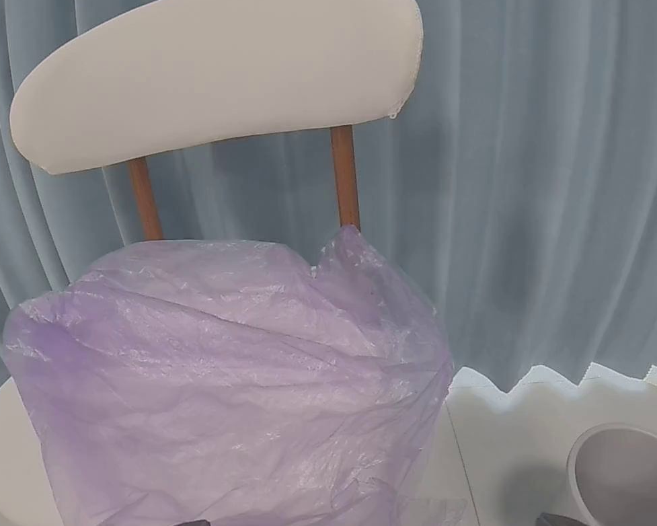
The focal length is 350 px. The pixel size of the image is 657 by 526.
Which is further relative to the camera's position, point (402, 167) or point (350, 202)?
point (402, 167)

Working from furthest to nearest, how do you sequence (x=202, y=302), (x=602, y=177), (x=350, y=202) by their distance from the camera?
(x=602, y=177) > (x=350, y=202) > (x=202, y=302)

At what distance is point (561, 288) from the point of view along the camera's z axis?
0.663m

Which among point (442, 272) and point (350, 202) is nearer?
point (350, 202)

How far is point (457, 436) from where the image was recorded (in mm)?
630

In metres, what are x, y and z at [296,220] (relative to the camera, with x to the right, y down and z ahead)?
(-0.060, -0.082, 0.679)

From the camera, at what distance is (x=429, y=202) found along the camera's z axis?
0.583 m

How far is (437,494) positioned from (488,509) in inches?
3.89

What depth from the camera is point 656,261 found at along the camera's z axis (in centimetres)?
59.3

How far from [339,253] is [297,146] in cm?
32.9

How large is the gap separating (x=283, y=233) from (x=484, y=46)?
468 millimetres

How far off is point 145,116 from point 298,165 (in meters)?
0.283

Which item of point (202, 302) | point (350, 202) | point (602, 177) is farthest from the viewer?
point (602, 177)

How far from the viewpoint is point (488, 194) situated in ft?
1.946

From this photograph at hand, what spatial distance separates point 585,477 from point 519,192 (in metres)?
0.506

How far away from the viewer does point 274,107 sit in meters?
0.403

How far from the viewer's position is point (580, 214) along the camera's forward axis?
60.6cm

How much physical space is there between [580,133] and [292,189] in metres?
0.498

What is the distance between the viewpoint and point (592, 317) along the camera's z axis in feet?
2.071

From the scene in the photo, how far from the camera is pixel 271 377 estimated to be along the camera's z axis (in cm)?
22.6

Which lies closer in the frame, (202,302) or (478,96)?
(202,302)

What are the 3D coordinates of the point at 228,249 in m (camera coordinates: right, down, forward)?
(-0.102, -0.016, 0.359)

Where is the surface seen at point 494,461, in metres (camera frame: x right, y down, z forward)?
(0.328, 0.379, 0.561)
